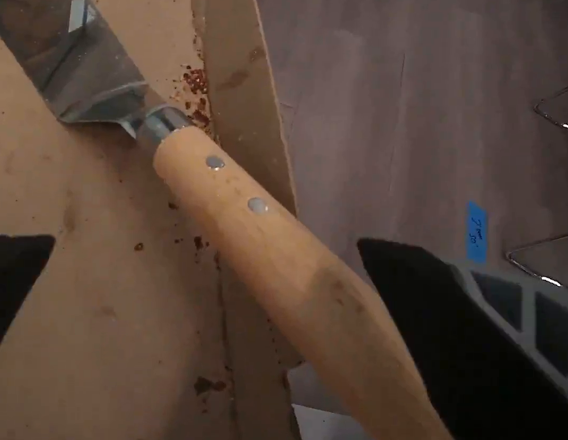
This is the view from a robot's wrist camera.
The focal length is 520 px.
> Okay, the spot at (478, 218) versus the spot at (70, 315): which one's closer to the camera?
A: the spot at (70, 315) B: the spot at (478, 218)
A: the spot at (70, 315)
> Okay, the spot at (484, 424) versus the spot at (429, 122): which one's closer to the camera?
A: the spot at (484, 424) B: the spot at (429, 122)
A: the spot at (484, 424)
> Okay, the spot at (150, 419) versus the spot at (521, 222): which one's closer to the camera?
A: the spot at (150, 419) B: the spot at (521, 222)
A: the spot at (150, 419)
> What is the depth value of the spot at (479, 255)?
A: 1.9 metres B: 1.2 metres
B: 1.2 metres
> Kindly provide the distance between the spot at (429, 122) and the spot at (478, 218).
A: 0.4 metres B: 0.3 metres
B: 0.3 metres
